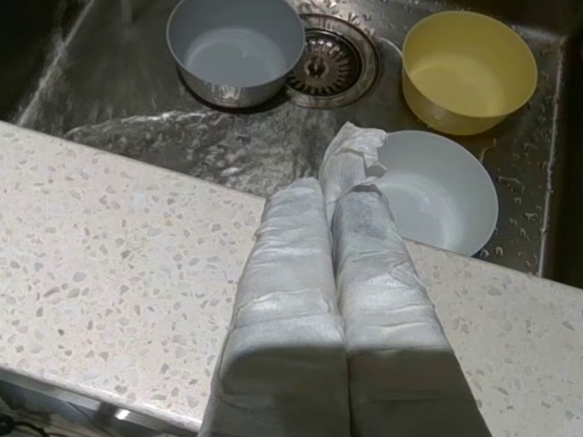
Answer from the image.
Query: Quick one: depth of the drain strainer seen at x=331, y=67? [cm]
Result: 56.2 cm
Query: Need the farther of the spot at x=182, y=14 and the spot at x=120, y=333 from the camera.
Result: the spot at x=182, y=14
Query: Work out how far the spot at x=91, y=31 is from the camera's viewpoint. [cm]
Result: 55.9 cm
Query: Where along the depth axis is the spot at x=486, y=13, counting from the camera? [cm]
Result: 60.2 cm
Query: Please report the distance between the lens and the spot at x=178, y=341. [cm]
Result: 21.6 cm
Query: Distance between the drain strainer seen at x=331, y=67 and the spot at x=120, y=333 please
[cm]
Result: 40.5 cm
Query: how far apart the spot at x=182, y=14 and the spot at x=178, y=341
[cm]
Result: 40.2 cm
